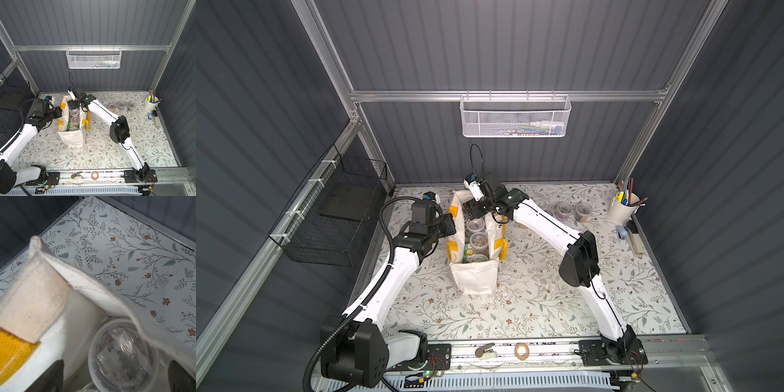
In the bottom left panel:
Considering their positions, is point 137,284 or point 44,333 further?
point 137,284

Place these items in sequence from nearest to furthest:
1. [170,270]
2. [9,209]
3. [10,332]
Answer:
[10,332] < [170,270] < [9,209]

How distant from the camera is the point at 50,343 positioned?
10.6 centimetres

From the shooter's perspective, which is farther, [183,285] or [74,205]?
[74,205]

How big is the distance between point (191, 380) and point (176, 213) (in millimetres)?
387

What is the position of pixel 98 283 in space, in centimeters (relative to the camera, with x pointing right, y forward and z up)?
(0.1, 8.0, 0.6)

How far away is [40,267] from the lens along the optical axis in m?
0.08

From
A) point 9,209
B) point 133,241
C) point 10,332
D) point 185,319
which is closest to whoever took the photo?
point 10,332

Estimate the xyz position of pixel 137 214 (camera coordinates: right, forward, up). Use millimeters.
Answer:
(115, 370, 216)

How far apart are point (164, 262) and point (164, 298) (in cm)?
8.6

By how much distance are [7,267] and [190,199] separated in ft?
1.64

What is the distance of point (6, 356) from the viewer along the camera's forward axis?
92 millimetres

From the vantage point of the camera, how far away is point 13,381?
10.6cm

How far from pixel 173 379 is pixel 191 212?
0.37 metres

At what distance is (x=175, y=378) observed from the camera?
7.7 cm

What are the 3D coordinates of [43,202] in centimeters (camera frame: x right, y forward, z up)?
(-17.2, 45.7, 27.7)

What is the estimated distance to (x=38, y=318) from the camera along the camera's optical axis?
89 millimetres

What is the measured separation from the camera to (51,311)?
9.0 cm

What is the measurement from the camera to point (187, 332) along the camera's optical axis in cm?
23.4

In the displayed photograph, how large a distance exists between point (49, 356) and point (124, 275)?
239mm

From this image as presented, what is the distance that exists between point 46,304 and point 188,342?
261 mm

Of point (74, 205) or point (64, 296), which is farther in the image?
point (74, 205)

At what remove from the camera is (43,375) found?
0.272 ft
